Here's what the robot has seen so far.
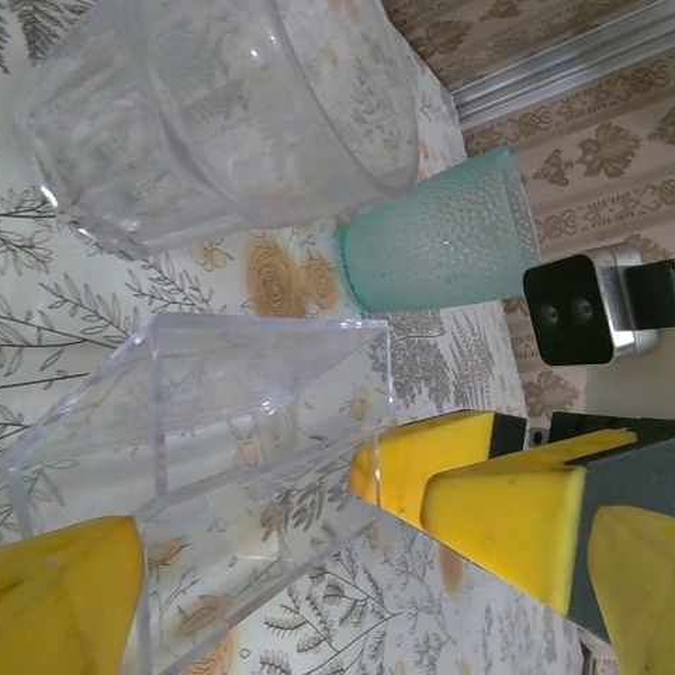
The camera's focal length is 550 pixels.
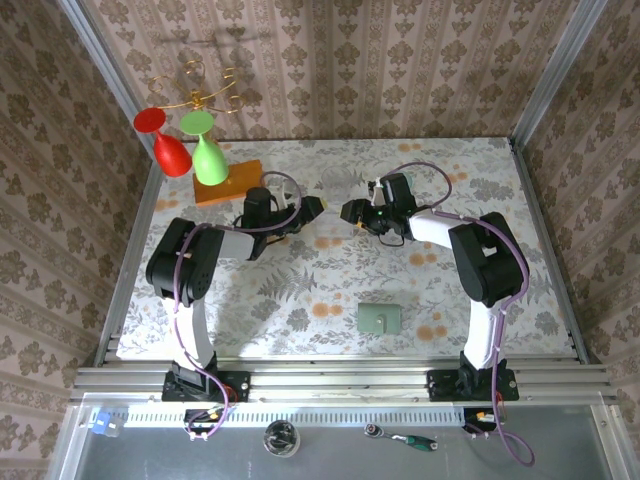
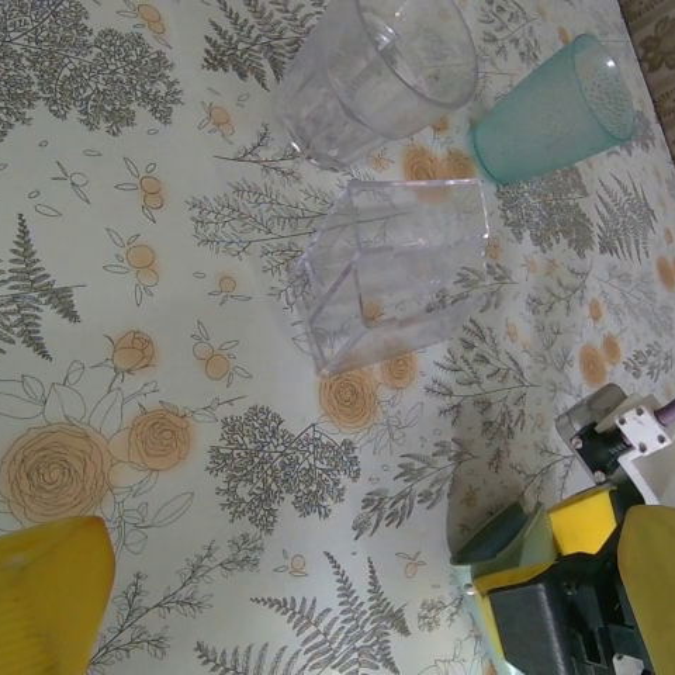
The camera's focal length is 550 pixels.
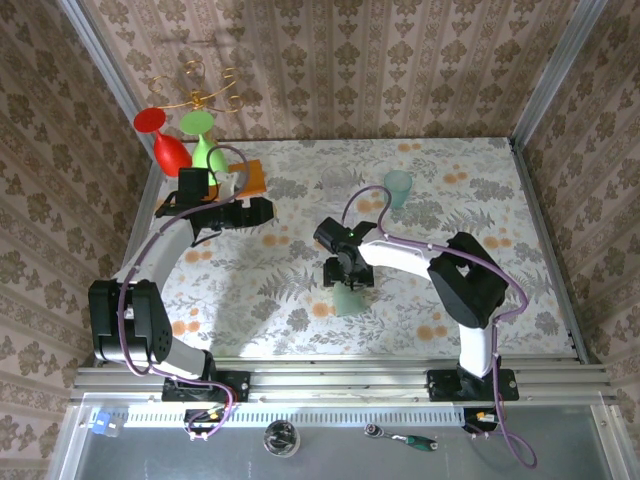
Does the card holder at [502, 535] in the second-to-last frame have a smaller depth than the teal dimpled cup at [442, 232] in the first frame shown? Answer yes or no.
No.
